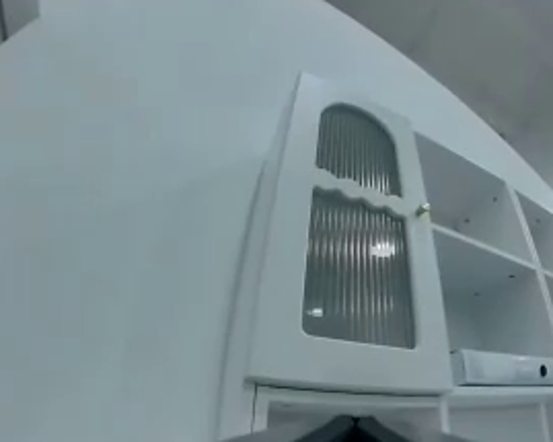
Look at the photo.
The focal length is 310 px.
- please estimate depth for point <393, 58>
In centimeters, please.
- About 170.7 cm
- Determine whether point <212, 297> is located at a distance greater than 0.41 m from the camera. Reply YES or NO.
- YES
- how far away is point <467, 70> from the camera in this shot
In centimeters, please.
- About 418.5 cm
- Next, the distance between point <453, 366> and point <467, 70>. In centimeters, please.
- About 532.9 cm
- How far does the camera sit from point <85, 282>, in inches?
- About 22.9 in
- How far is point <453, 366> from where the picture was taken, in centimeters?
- About 42.2 cm
